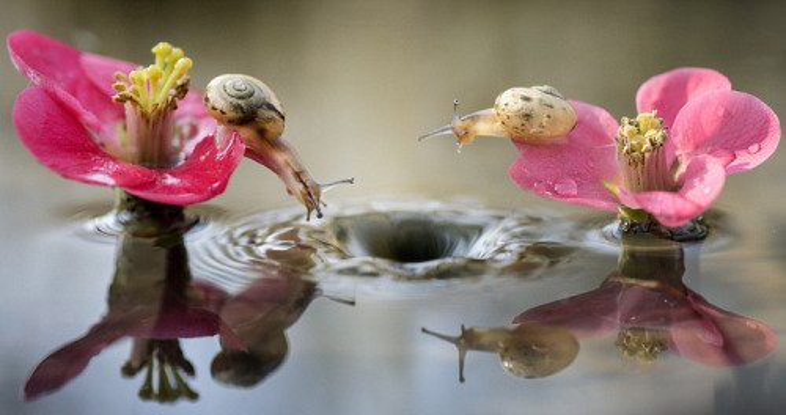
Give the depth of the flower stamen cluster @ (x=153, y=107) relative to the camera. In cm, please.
25.0 centimeters.
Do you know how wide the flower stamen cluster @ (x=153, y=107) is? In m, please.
The flower stamen cluster @ (x=153, y=107): about 0.009 meters.
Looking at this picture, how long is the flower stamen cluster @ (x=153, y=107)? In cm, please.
Roughly 1.8 centimeters at its longest.
